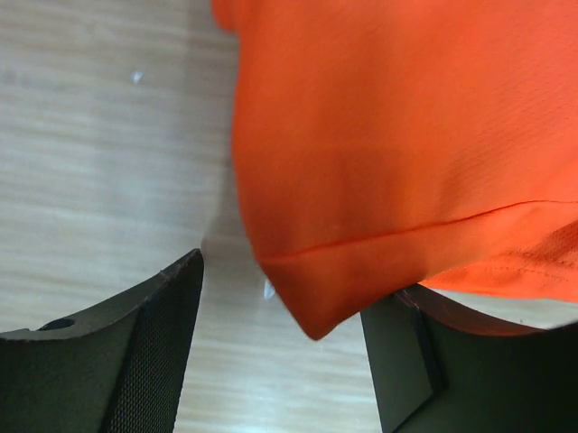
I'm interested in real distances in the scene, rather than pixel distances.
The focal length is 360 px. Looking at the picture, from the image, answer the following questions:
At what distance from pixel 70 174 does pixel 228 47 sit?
0.264ft

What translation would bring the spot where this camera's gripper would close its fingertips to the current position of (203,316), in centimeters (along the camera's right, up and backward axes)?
(-3.6, -2.6, -1.1)

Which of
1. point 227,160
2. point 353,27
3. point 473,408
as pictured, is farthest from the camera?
point 227,160

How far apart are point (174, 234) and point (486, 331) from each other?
12.0cm

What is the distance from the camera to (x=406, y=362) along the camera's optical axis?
0.090 meters

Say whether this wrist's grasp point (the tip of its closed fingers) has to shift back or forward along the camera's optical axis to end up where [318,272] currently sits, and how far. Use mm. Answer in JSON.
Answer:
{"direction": "back", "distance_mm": 25}

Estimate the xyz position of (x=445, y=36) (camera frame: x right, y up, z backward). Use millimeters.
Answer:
(55, 64, -123)

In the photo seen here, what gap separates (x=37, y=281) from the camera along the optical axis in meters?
0.153

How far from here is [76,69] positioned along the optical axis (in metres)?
0.131

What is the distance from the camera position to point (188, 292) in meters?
0.126

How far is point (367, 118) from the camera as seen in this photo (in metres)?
0.127

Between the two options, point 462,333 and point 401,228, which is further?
point 401,228

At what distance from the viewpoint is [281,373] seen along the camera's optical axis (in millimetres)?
171

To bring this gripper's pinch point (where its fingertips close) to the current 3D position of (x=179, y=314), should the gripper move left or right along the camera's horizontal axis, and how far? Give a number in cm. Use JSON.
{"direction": "left", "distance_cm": 3.3}

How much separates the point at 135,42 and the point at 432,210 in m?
0.126

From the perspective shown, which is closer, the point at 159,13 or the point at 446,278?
the point at 159,13

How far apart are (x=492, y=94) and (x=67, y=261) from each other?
0.182 metres

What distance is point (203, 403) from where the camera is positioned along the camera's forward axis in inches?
6.84

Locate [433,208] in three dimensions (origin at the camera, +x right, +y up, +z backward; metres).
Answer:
(0.054, 0.004, -0.133)

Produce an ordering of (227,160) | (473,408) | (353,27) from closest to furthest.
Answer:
(473,408), (353,27), (227,160)

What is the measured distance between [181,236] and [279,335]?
6.4 centimetres

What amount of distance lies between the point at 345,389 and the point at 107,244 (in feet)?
0.429

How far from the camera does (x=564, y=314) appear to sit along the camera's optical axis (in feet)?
0.550

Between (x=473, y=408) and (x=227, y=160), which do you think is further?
(x=227, y=160)

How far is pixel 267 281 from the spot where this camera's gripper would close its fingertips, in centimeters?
1.4

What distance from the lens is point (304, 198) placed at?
127mm

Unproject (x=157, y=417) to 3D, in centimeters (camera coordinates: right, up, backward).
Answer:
(-3.6, -5.4, -9.6)
